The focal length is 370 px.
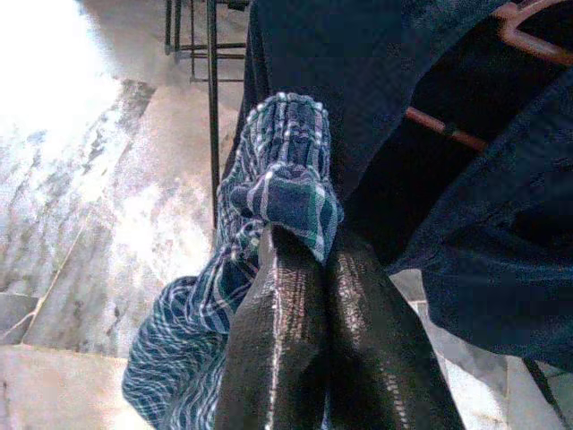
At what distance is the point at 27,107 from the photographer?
0.988m

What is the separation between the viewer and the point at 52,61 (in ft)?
3.640

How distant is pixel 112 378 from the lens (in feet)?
2.177

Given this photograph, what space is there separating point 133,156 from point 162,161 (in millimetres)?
75

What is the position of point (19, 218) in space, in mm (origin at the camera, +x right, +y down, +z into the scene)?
(-602, 8, 802)

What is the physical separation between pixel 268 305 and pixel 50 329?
80.1 centimetres

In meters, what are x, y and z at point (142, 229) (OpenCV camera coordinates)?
(-0.343, 0.036, 0.845)

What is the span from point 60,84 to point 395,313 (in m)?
1.280

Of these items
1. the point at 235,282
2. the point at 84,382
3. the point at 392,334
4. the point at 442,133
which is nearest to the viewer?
the point at 392,334

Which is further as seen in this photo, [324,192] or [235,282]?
[235,282]

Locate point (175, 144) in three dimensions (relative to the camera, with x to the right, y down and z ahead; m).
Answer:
(-0.320, -0.196, 1.018)

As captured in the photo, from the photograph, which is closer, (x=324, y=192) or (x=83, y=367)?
(x=324, y=192)

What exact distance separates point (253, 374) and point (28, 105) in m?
1.223

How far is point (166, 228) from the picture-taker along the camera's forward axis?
2.813 ft

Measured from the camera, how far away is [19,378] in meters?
0.637

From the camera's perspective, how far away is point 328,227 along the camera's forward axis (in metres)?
0.075

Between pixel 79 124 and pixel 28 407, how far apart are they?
0.698 meters

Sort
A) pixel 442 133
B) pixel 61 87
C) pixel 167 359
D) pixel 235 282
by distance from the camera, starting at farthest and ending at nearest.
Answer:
pixel 61 87 → pixel 442 133 → pixel 167 359 → pixel 235 282

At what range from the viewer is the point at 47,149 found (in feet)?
3.023

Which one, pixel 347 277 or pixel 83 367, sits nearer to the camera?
pixel 347 277

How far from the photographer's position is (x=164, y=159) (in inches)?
38.50

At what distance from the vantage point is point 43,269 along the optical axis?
749 mm

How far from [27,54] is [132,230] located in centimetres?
73.6
